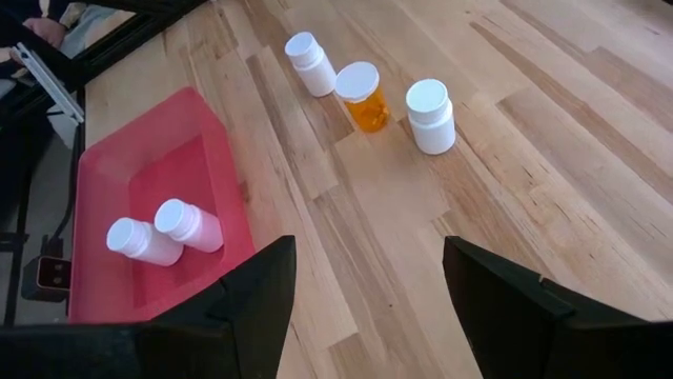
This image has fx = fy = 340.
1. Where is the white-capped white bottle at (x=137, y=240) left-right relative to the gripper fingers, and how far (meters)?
Roughly 0.224 meters left.
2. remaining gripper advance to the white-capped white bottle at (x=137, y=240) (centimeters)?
I'd say 21.3 centimeters.
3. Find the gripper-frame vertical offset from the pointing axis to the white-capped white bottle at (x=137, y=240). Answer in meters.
It's 0.117 meters down in the gripper's frame.
